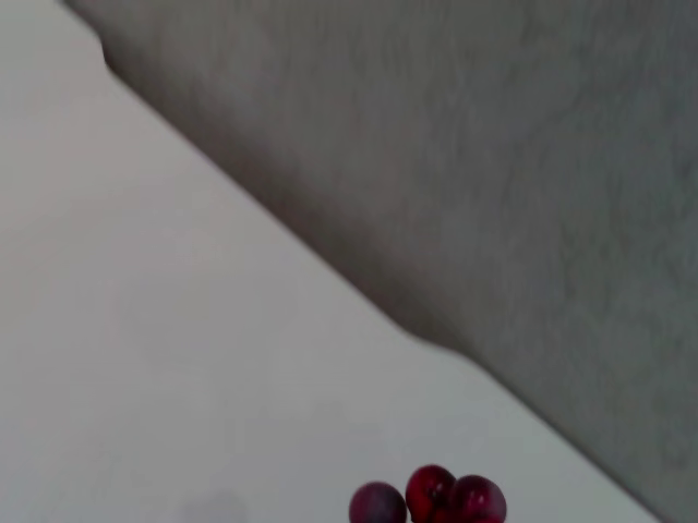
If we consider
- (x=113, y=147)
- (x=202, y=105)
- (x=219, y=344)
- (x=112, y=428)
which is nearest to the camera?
(x=112, y=428)

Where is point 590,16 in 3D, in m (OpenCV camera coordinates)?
(0.130, -0.137, 0.370)

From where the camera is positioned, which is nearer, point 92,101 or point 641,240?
point 641,240

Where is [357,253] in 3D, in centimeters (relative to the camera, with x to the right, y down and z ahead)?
(0.1, -0.8, 52.9)

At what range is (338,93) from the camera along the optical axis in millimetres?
484

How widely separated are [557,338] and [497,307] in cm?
4.5

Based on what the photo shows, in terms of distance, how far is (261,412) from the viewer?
36.2 centimetres

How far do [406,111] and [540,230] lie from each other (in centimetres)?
12.2

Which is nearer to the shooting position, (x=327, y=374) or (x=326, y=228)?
(x=327, y=374)

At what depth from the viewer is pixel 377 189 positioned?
494 mm

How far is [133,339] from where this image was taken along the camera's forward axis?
0.36m

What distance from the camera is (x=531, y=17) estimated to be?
0.39 m

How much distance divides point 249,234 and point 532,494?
0.25 meters

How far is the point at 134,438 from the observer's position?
0.32 m

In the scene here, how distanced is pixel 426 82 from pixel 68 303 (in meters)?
0.26

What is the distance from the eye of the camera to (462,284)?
0.48 meters

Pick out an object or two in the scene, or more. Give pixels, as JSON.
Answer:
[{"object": "grape", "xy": [431, 500]}]

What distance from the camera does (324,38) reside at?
1.556 ft
